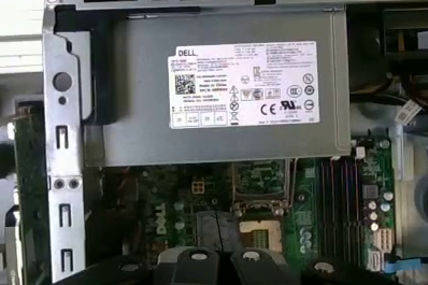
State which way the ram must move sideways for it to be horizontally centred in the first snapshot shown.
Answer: Right
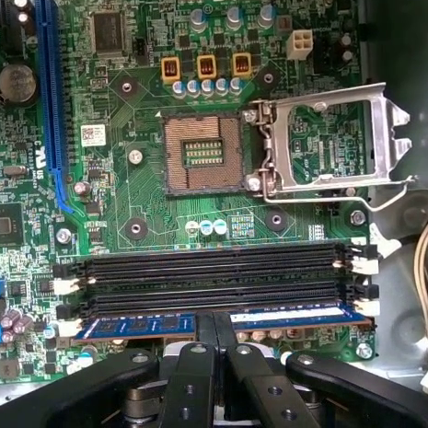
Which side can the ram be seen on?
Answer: Left
